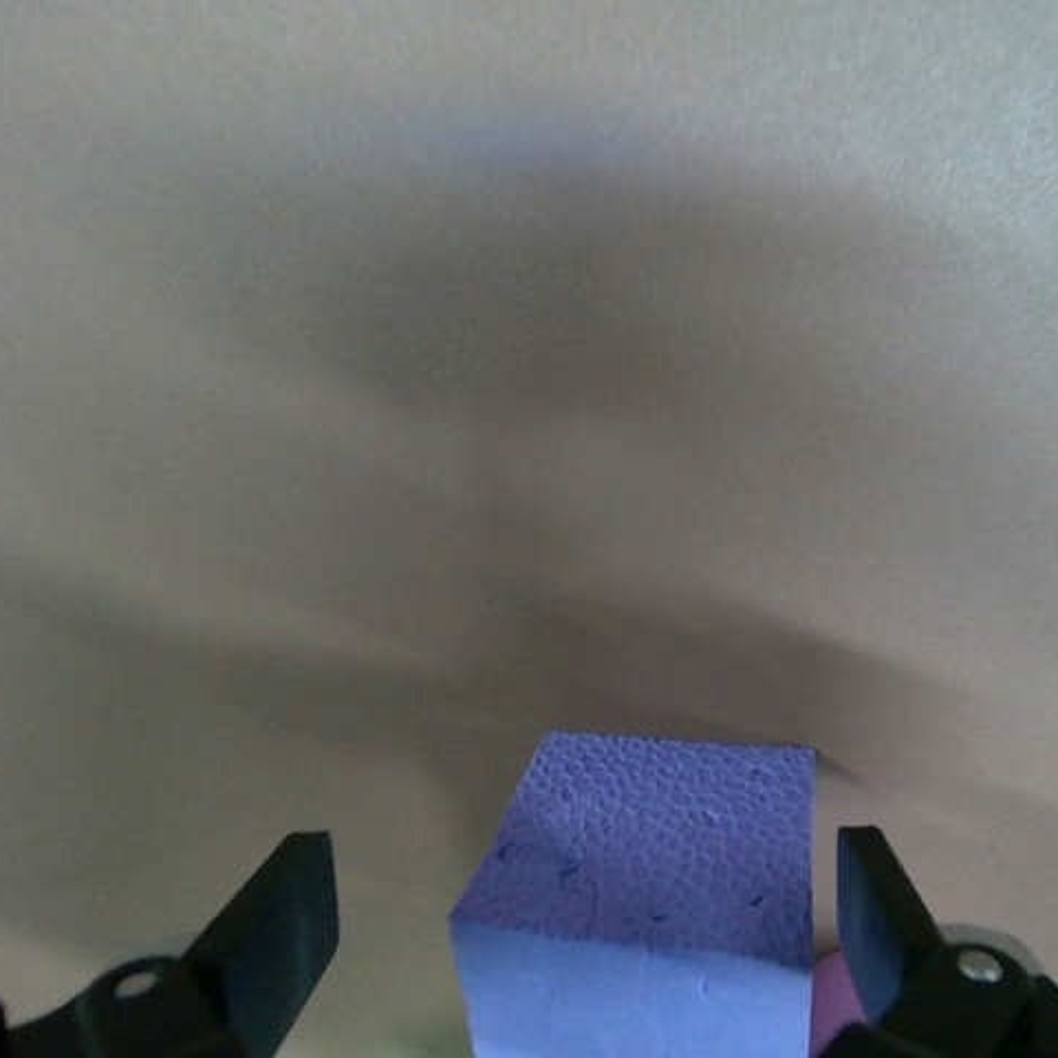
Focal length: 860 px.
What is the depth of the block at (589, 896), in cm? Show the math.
Actual size ≈ 5.8 cm
Opposite edges: (464, 895), (810, 899)
Apparent size = √((810 - 464)² + (899 - 895)²) = 346 px
Distance = focal length × actual size / apparent size = 860 × 5.8 / 346 = 14.4 cm
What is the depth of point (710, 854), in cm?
15.0
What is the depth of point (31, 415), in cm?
18.6
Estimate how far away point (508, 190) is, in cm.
15.0
